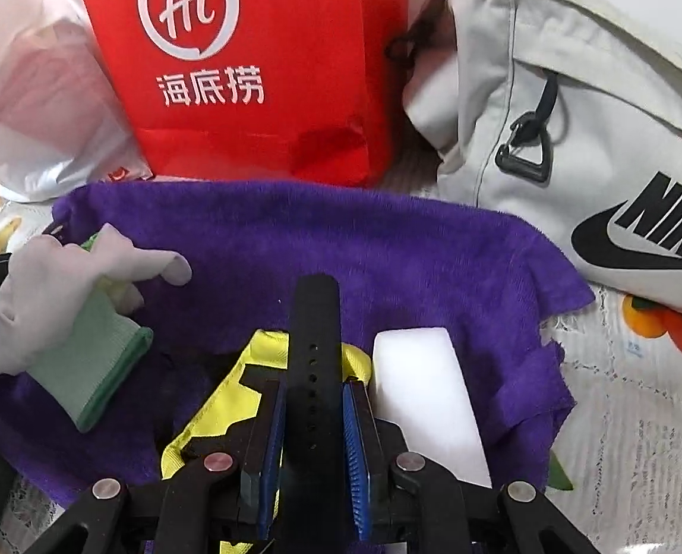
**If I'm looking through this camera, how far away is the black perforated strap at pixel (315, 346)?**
5.3 inches.

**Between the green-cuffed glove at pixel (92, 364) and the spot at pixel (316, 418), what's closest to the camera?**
The spot at pixel (316, 418).

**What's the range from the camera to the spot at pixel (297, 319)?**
5.5 inches.

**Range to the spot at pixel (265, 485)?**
2.7 inches.

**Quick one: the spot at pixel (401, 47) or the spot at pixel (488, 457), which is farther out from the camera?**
The spot at pixel (401, 47).

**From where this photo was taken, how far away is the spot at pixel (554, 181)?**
6.9 inches.

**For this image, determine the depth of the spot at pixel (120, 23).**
7.4 inches.

